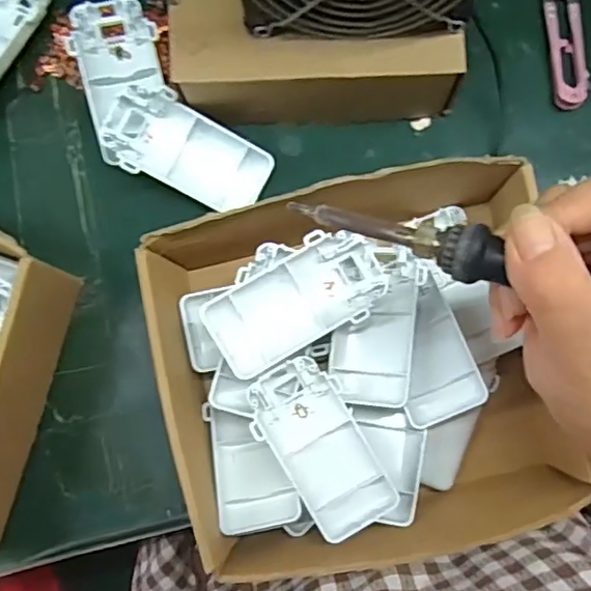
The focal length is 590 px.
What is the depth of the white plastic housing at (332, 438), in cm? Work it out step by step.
Edges: (269, 370), (366, 528)
Actual span ~ 9.9 cm
Apparent span = sqrt((366 - 269)**2 + (528 - 370)**2) = 185 px
Distance = focal length * actual span / apparent span = 590 * 9.9 / 185 = 31.6 cm
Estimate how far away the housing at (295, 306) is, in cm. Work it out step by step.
Edges: (215, 346), (378, 250)
Actual span ~ 10.1 cm
Apparent span = sqrt((378 - 215)**2 + (346 - 250)**2) = 189 px
Distance = focal length * actual span / apparent span = 590 * 10.1 / 189 = 31.5 cm
